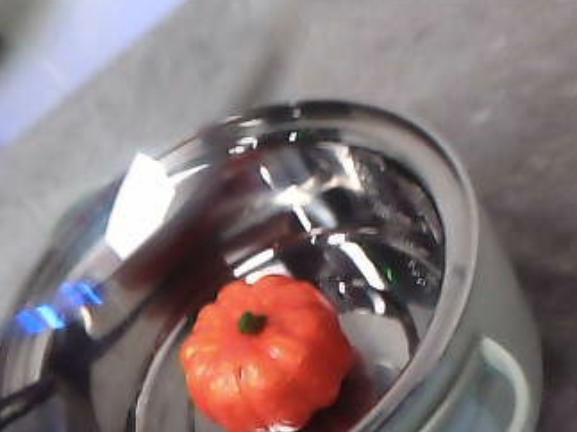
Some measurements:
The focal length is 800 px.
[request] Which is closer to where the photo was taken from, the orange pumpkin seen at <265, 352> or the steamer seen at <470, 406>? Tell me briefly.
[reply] Should be the steamer.
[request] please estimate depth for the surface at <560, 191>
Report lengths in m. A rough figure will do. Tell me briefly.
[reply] 0.49 meters, roughly.
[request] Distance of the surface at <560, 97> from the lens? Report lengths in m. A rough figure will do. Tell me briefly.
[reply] It's about 0.54 meters away.
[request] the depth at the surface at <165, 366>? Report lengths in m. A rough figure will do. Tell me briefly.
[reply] Its depth is about 0.46 meters.
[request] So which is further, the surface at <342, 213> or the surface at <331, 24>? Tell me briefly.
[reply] the surface at <331, 24>
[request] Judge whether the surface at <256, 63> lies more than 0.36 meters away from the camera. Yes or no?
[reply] yes
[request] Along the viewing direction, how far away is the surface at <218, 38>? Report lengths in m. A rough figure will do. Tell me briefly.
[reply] 0.80 meters or so.
